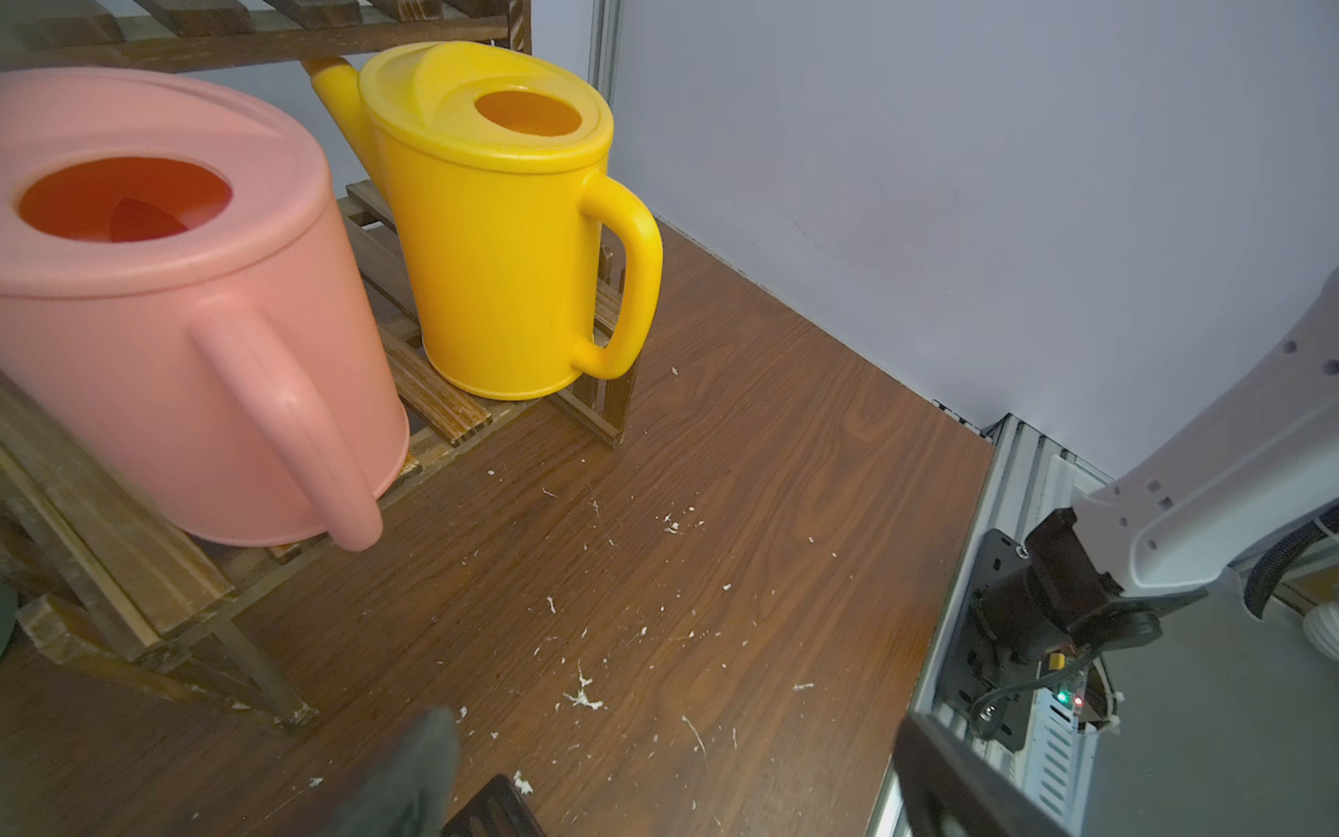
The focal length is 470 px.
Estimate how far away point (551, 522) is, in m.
0.41
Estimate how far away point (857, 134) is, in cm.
55.4
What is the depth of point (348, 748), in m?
0.29
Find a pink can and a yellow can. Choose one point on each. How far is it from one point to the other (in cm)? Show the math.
Pink can: pixel (188, 329), depth ≈ 11.9 cm
Yellow can: pixel (476, 132), depth ≈ 17.8 cm
Offset across the image ≈ 9.7 cm
Depth offset = 17.8 − 11.9 = 5.9 cm
Total distance = √(offset across the image² + depth offset²) = √(9.7² + 5.9²) = 11.4 cm
